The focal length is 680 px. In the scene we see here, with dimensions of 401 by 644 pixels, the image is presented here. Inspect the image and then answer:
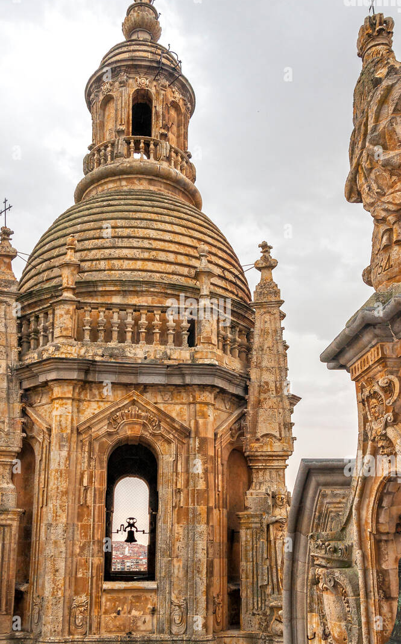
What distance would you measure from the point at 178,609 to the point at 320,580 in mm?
8824

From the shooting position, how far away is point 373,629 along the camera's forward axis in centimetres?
494

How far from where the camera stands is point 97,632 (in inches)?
513

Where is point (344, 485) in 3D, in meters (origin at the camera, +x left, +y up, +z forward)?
(-1.26, -1.43, 5.87)

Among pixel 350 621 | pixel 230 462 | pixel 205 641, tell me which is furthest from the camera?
pixel 230 462

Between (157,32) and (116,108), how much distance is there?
4.67 metres

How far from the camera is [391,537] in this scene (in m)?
5.01

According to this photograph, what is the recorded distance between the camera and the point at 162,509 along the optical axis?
1390 centimetres

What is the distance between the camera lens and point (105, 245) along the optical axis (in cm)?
1675

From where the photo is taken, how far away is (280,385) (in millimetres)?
15280

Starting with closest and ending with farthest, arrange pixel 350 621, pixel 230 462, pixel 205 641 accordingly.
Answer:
pixel 350 621 < pixel 205 641 < pixel 230 462

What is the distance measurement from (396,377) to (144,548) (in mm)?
11068

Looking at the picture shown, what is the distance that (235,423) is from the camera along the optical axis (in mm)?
15420

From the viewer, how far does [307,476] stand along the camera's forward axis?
597 cm

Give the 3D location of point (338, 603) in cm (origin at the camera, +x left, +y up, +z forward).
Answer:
(-106, -216, 514)

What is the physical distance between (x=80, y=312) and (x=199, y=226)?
4.83m

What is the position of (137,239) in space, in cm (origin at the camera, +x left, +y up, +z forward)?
(156, 205, 1689)

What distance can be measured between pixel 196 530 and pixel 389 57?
33.9ft

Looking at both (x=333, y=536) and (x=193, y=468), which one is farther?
(x=193, y=468)

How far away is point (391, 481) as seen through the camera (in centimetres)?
480

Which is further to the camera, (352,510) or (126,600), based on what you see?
(126,600)

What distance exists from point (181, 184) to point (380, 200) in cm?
1530

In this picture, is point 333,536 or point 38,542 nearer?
point 333,536
